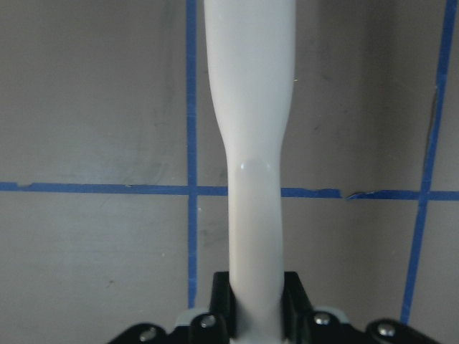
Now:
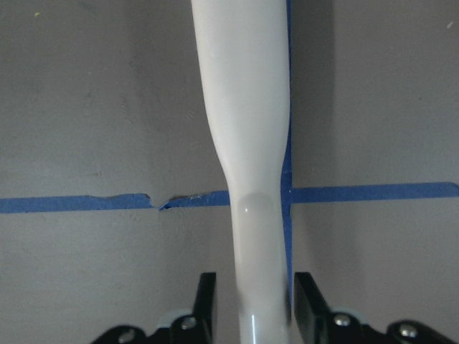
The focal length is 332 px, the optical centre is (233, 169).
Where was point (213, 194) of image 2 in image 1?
[381, 191]
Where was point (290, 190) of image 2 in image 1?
[428, 192]
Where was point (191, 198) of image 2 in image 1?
[367, 193]
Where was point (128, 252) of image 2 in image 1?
[321, 225]
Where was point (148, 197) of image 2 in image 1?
[340, 191]
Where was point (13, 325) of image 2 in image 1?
hidden
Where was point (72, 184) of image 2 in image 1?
[294, 181]
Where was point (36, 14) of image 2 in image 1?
[295, 80]
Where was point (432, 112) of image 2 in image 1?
out of view
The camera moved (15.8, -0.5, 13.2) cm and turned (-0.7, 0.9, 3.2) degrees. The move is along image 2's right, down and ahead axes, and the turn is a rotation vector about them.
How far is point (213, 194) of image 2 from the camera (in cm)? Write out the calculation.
Match in image 1: (381, 191)
Lens distortion: small
Corrected for the turn = (381, 191) rotated by (0.7, -0.9, -3.2) degrees = (376, 179)
Shift in x = 376 − 213 = 163 px
Pixels from centre = 376 − 233 = 143 px
Depth = (focal length × move right − pixels from centre × move ahead) / shift = (332 × 15.8 − 143 × 13.2) / 163 = (5245.6 − 1887.6) / 163 = 3358 / 163 = 20.6 cm
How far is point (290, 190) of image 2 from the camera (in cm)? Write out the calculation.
Match in image 1: (428, 192)
Lens distortion: small
Corrected for the turn = (428, 192) rotated by (0.7, -0.9, -3.2) degrees = (422, 177)
Shift in x = 422 − 290 = 132 px
Pixels from centre = 422 − 233 = 189 px
Depth = (focal length × move right − pixels from centre × move ahead) / shift = (332 × 15.8 − 189 × 13.2) / 132 = (5245.6 − 2494.8) / 132 = 2750.8 / 132 = 20.8 cm
